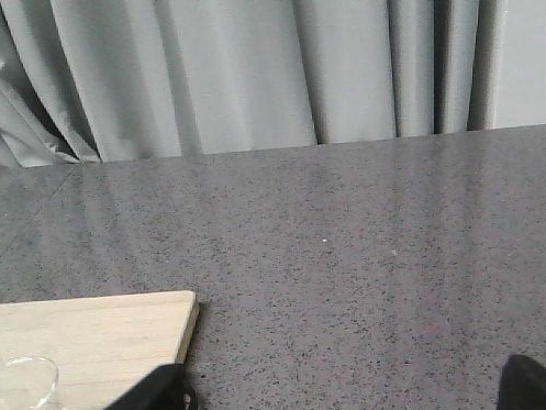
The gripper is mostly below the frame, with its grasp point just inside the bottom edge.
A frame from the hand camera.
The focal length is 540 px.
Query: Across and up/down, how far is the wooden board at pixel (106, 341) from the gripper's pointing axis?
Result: Left: 0.176 meters and down: 0.134 meters
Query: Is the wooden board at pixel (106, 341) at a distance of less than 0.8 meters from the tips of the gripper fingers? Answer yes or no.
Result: Yes
